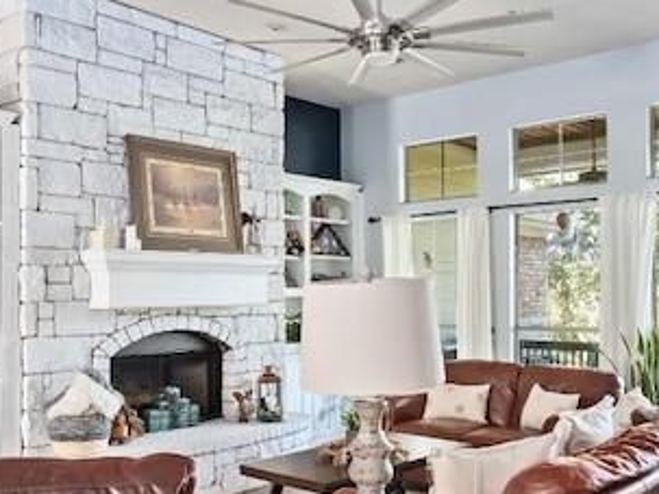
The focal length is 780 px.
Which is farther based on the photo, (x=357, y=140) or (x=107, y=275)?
(x=357, y=140)

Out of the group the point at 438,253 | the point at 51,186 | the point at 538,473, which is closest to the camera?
the point at 538,473

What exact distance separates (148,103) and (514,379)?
3.28m

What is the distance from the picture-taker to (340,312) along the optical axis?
198 centimetres

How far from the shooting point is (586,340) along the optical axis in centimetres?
657

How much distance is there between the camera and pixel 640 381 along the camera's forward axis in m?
5.71

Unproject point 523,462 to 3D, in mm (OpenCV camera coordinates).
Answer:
(656, 730, 2581)

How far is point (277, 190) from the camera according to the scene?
637 cm

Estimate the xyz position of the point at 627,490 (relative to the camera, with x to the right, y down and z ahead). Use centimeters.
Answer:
(94, 77, 240)

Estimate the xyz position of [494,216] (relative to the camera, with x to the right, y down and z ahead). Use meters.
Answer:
(1.51, -0.27, 7.12)

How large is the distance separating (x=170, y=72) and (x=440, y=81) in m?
2.73

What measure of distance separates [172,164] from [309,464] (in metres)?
2.46

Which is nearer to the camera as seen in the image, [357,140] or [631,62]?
[631,62]

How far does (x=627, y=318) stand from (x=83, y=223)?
165 inches

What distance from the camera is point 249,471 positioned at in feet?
13.5

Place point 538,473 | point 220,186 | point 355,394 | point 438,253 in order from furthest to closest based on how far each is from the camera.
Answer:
point 438,253 → point 220,186 → point 538,473 → point 355,394

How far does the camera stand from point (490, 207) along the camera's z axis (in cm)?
711

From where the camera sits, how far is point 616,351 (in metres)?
6.21

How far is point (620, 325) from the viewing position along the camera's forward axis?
245 inches

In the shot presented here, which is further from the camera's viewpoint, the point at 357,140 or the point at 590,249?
the point at 357,140

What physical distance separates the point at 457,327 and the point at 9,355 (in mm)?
4027

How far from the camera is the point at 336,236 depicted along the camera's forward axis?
25.8ft

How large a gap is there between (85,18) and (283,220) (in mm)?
2338
